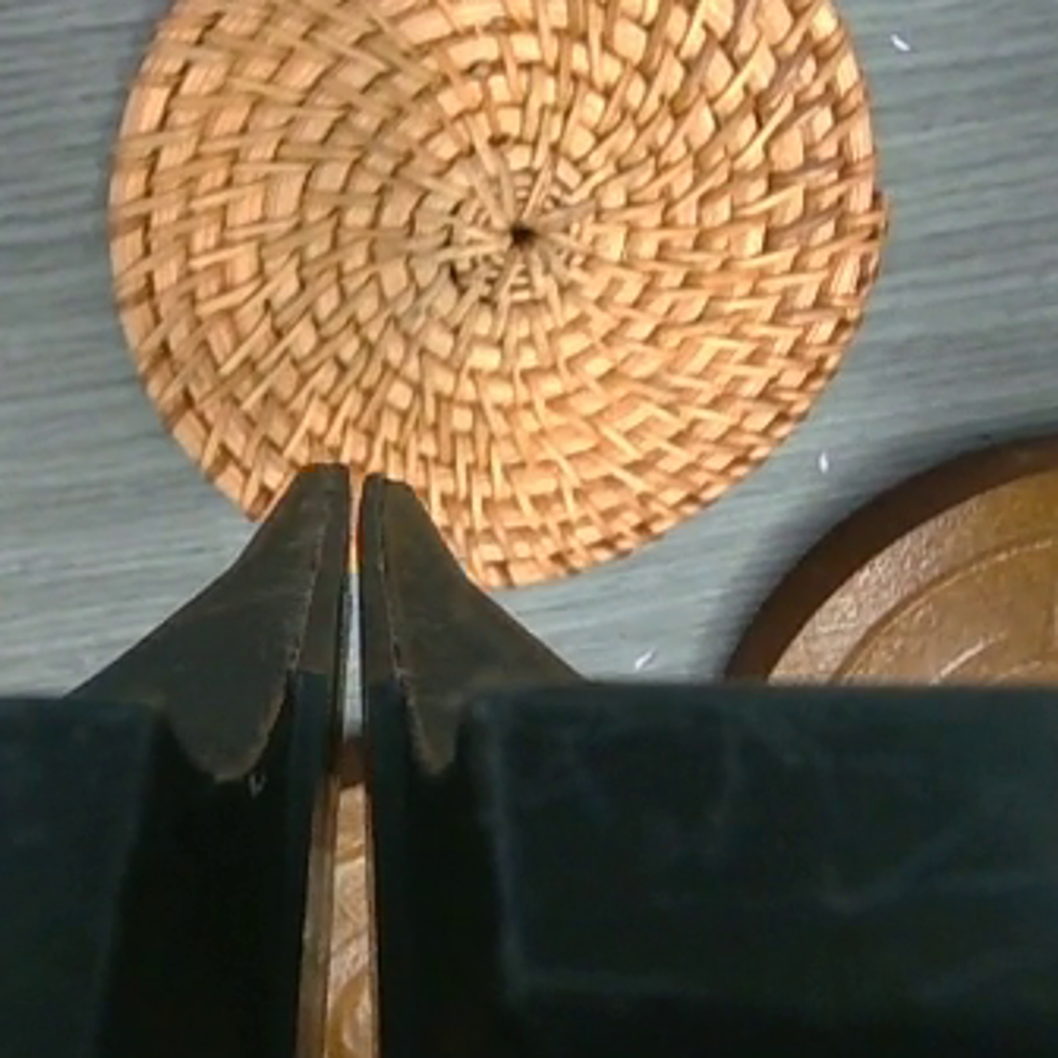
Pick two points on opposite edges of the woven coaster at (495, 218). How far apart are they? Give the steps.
Physical span: about 10.5 cm
Opposite edges: (138, 82), (861, 300)
Span in the image = sqrt((861 - 138)^2 + (300 - 82)^2) = 755 px
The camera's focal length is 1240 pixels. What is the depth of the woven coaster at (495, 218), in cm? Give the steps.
Depth = focal length * physical span / span in the image = 1240 * 10.5 / 755 = 17.2 cm
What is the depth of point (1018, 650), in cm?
19.5
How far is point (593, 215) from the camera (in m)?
0.169
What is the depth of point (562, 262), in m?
0.170
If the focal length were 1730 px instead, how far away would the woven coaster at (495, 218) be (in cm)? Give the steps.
Depth = focal length * physical span / span in the image = 1730 * 10.5 / 755 = 24.1 cm
